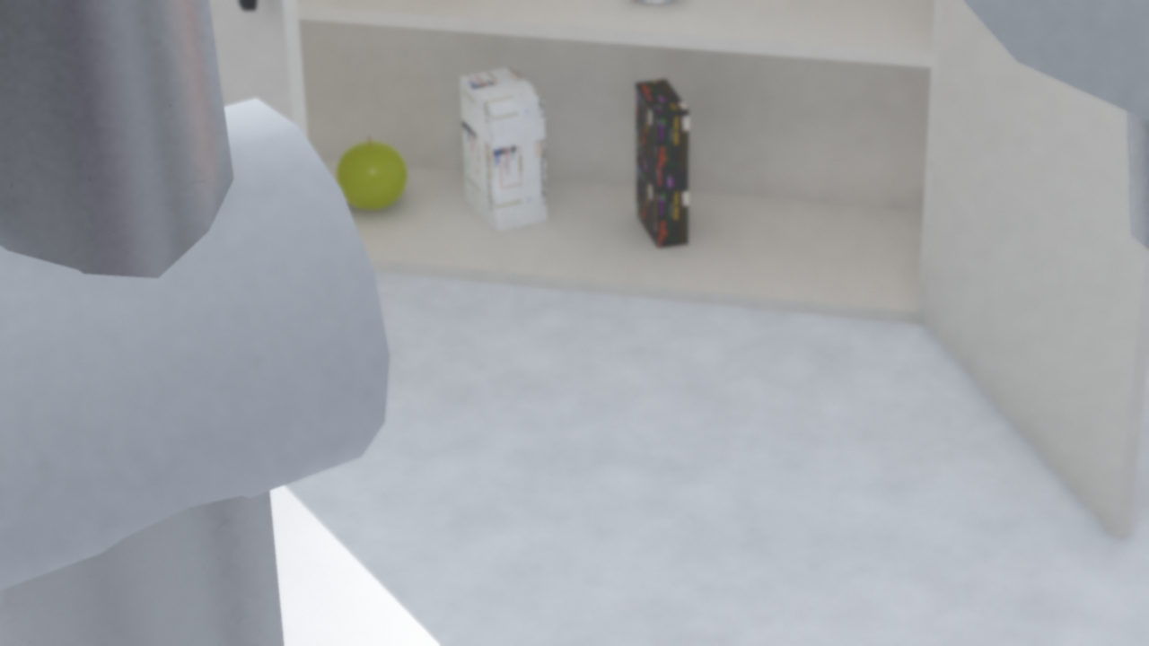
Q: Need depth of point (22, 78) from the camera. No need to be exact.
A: ~536 mm
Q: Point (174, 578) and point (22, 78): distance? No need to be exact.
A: ~129 mm
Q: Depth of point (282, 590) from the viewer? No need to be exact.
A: ~802 mm
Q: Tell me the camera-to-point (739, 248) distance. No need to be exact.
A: ~2809 mm
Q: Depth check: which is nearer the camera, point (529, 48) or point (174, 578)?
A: Point (174, 578)
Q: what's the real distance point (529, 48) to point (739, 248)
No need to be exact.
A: ~338 mm
